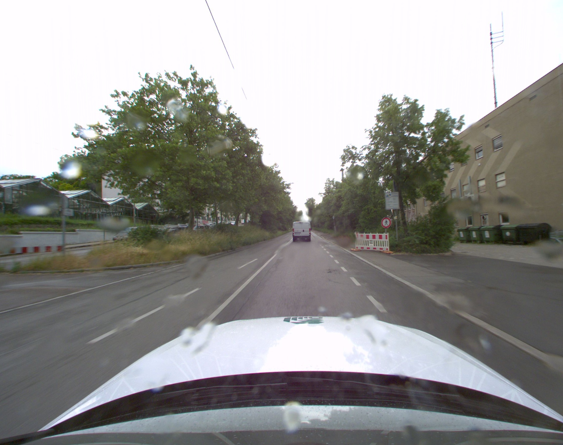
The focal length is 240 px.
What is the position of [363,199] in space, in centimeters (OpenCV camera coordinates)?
(794, -218, 2247)

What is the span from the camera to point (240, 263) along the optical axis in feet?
36.0

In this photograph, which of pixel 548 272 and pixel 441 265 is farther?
pixel 441 265

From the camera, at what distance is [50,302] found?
20.6 feet

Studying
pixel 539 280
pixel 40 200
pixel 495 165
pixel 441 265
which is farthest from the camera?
pixel 40 200

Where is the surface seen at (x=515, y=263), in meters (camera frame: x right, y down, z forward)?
(8.33, 1.46, 7.87)

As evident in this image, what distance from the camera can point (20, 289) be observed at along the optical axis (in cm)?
751

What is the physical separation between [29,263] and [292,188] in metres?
34.2

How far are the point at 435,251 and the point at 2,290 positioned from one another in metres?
17.0

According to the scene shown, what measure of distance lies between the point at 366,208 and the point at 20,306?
24242 mm

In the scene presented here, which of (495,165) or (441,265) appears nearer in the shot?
(441,265)

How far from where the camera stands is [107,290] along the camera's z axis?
23.1 feet

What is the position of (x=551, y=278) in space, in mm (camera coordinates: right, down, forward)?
(6957, 1416, 5631)

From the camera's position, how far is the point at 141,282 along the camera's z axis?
785cm

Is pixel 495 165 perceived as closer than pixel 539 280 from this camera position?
No

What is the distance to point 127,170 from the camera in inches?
682

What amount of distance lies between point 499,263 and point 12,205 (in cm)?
3751

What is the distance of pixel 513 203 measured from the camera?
16898 millimetres

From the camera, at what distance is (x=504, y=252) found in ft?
38.7

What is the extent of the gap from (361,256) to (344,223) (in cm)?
2279

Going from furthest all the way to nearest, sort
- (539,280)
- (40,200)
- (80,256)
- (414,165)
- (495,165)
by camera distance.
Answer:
(40,200), (495,165), (414,165), (80,256), (539,280)

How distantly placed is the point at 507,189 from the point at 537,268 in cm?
1471

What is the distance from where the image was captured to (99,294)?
665 centimetres
